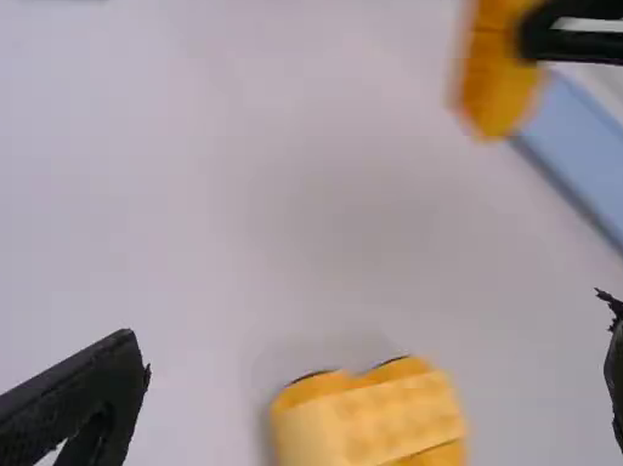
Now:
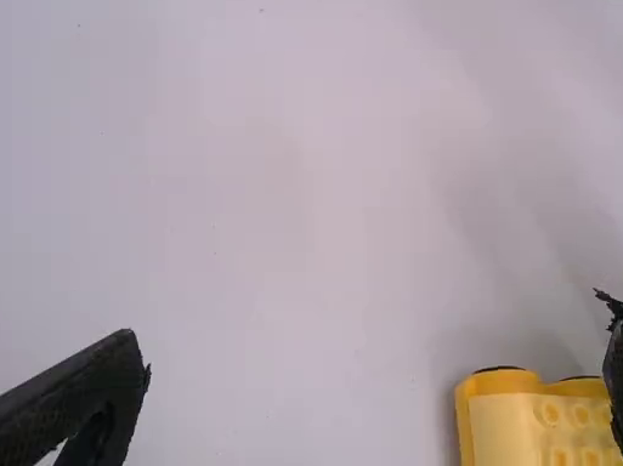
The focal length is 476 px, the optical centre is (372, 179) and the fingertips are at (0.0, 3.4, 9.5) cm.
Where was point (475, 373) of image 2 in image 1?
[289, 385]
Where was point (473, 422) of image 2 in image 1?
[289, 433]
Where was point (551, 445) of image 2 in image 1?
[362, 436]
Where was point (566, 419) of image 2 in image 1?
[374, 407]
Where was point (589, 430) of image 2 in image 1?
[397, 410]
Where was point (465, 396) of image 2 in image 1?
[281, 410]
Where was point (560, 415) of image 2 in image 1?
[369, 405]
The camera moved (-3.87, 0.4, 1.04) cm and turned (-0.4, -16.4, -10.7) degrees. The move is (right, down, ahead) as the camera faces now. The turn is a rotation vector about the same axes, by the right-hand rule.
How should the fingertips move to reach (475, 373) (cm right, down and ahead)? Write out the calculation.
Same point in image 1: (289, 385)
Lens distortion: small
With the camera's turn undone = (289, 385) rotated by (0.4, 16.4, 10.7) degrees = (390, 371)
Parallax in x = 390 - 475 = -85 px
Pixels from centre = 390 - 372 = 18 px
Depth = (focal length * move right - pixels from centre * move ahead) / parallax = (476 * (-3.87) - 18 * 1.04) / (-85) = (-1842.12 - 18.72) / (-85) = -1860.84 / (-85) = 21.9 cm
Right of the camera = (x - centre x) * depth / focal length = (475 - 372) * 21.9 / 476 = 4.7 cm
Down from the camera = (y - centre y) * depth / focal length = (373 - 179) * 21.9 / 476 = 8.9 cm
Offset = (right, down, depth) - fingertips = (4.7, 8.9, 21.9) - (0.0, 3.4, 9.5) = (4.7, 5.5, 12.4) cm
Between the fingers? no
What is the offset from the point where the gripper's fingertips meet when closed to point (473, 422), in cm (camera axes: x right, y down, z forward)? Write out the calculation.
Same point in image 1: (289, 433)
Lens distortion: small
With the camera's turn undone = (289, 433) rotated by (0.4, 16.4, 10.7) degrees = (381, 416)
Parallax in x = 381 - 473 = -92 px
Pixels from centre = 381 - 372 = 9 px
Depth = (focal length * move right - pixels from centre * move ahead) / parallax = (476 * (-3.87) - 9 * 1.04) / (-92) = (-1842.12 - 9.36) / (-92) = -1851.48 / (-92) = 20.1 cm
Right of the camera = (x - centre x) * depth / focal length = (473 - 372) * 20.1 / 476 = 4.3 cm
Down from the camera = (y - centre y) * depth / focal length = (422 - 179) * 20.1 / 476 = 10.3 cm
Offset = (right, down, depth) - fingertips = (4.3, 10.3, 20.1) - (0.0, 3.4, 9.5) = (4.3, 6.9, 10.6) cm
Between the fingers? no
